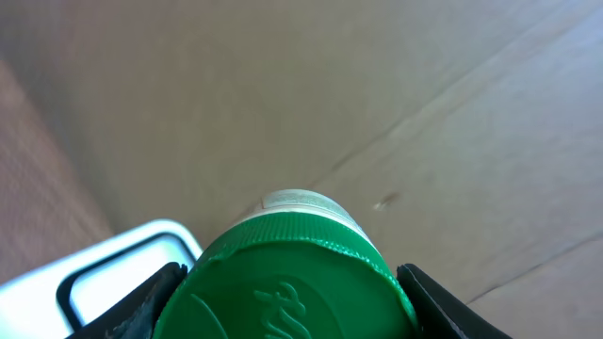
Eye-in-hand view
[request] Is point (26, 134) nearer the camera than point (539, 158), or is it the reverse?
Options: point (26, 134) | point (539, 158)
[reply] point (539, 158)
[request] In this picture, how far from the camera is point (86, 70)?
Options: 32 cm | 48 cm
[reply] 32 cm
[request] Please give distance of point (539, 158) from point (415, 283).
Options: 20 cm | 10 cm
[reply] 20 cm
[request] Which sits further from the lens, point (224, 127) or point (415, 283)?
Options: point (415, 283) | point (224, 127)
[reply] point (224, 127)
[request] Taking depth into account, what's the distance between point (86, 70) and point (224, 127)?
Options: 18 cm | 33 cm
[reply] 18 cm
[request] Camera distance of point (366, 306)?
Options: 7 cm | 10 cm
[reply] 7 cm
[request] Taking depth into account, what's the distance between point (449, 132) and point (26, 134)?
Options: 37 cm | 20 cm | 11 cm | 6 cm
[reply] 37 cm
